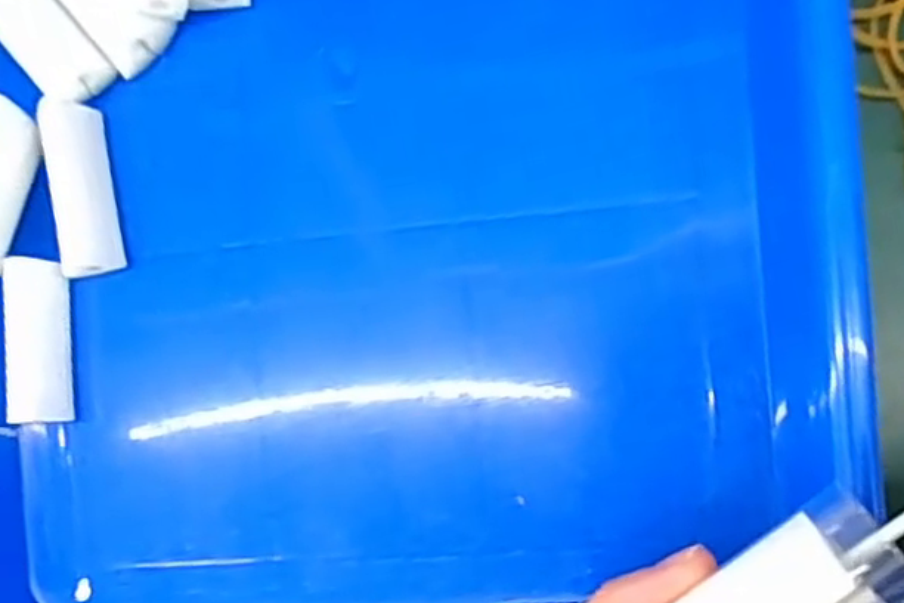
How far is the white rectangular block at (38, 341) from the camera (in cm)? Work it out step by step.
Opposite edges: (35, 258), (40, 424)
Real size ≈ 4.7 cm
Size in the image = sqrt((40 - 35)^2 + (424 - 258)^2) = 166 px
Focal length ≈ 920 px
Distance from the camera = focal length * real size / size in the image = 920 * 4.7 / 166 = 26.0 cm
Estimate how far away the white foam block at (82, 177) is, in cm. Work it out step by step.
Opposite edges: (66, 101), (96, 275)
Real size ≈ 5.0 cm
Size in the image = sqrt((96 - 66)^2 + (275 - 101)^2) = 177 px
Distance from the camera = focal length * real size / size in the image = 920 * 5.0 / 177 = 26.0 cm
